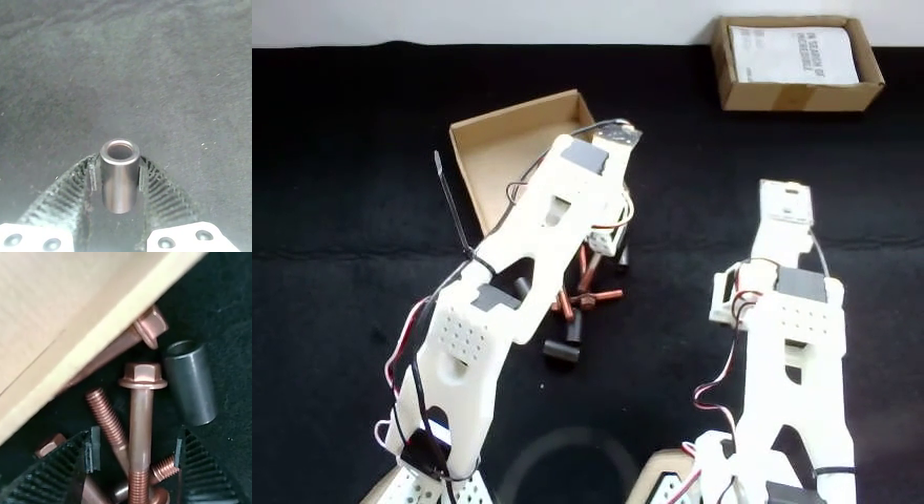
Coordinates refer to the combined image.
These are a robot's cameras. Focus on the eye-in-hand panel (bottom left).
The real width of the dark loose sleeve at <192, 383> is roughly 1.8 centimeters.
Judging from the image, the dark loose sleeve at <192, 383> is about 3.9 centimeters long.
